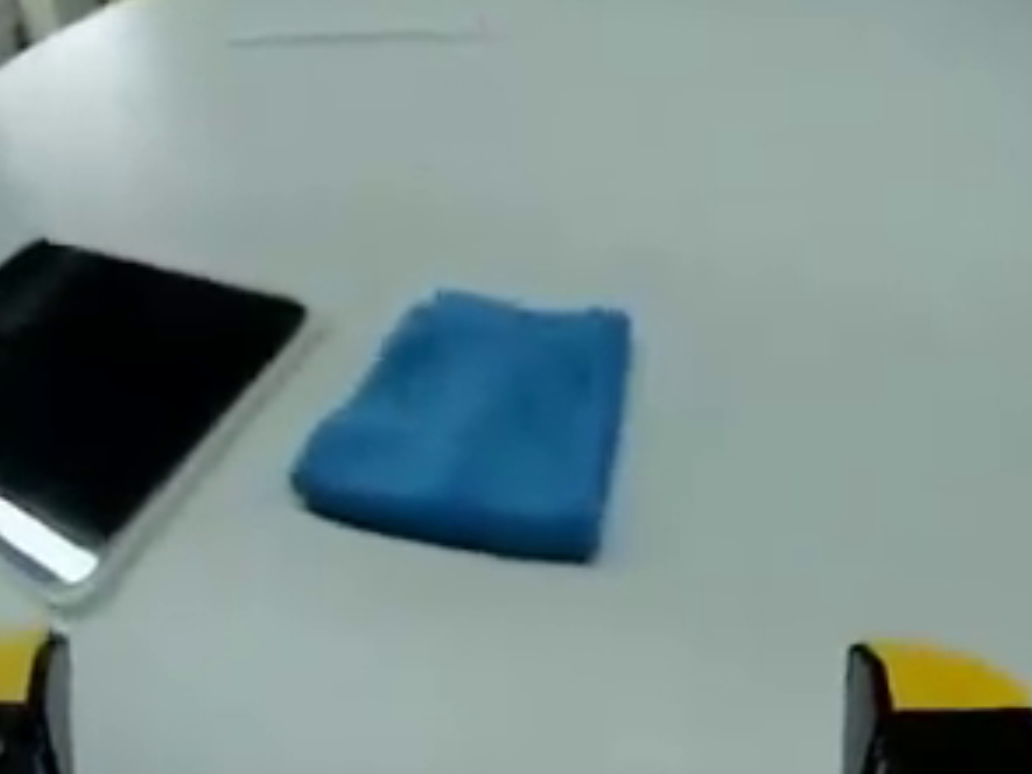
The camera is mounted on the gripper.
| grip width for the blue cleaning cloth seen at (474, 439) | 9 centimeters |
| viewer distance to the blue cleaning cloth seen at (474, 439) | 23 centimeters |
